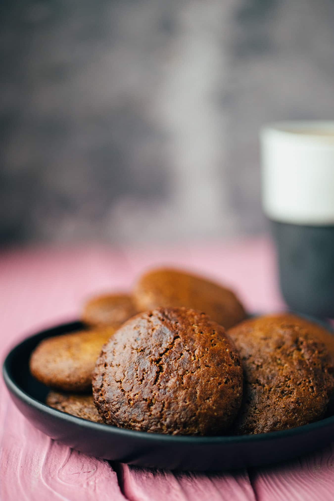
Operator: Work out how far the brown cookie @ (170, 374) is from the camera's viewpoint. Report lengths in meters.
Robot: 0.372
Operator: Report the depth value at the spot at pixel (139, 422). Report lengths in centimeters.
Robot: 36.4
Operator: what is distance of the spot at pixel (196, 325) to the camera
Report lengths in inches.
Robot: 15.5
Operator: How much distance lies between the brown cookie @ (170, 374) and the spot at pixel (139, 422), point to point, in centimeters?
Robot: 2.6
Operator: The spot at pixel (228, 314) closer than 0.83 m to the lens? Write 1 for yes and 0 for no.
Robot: 1
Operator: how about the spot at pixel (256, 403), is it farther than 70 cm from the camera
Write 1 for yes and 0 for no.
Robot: 0
